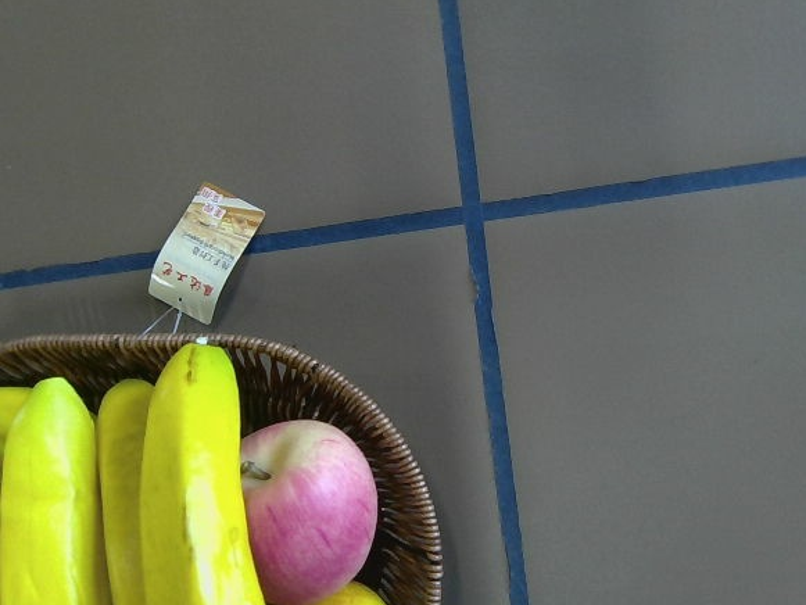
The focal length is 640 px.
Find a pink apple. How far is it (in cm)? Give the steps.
Position in the image: (312, 509)
Endpoints: (300, 421), (324, 597)
Apparent span = sqrt((324 - 300)^2 + (597 - 421)^2) = 178 px
Physical span: about 8.0 cm
Depth = focal length * physical span / apparent span = 640 * 8.0 / 178 = 28.8 cm
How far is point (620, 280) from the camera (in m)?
0.341
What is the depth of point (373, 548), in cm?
35.2
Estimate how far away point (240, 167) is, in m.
0.366
